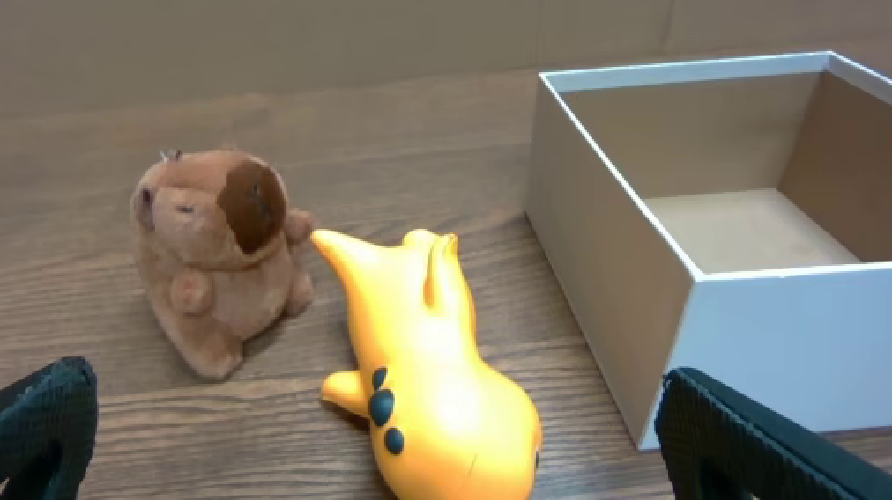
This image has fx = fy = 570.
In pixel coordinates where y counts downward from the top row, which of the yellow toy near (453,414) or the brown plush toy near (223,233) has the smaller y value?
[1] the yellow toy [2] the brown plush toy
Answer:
[2] the brown plush toy
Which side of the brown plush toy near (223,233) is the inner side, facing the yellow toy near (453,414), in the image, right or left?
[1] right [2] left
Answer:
[1] right
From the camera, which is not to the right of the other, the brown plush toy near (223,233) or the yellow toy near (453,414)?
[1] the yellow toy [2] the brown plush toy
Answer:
[2] the brown plush toy
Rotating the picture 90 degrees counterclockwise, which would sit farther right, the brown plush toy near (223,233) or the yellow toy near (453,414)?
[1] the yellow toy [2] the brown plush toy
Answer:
[1] the yellow toy
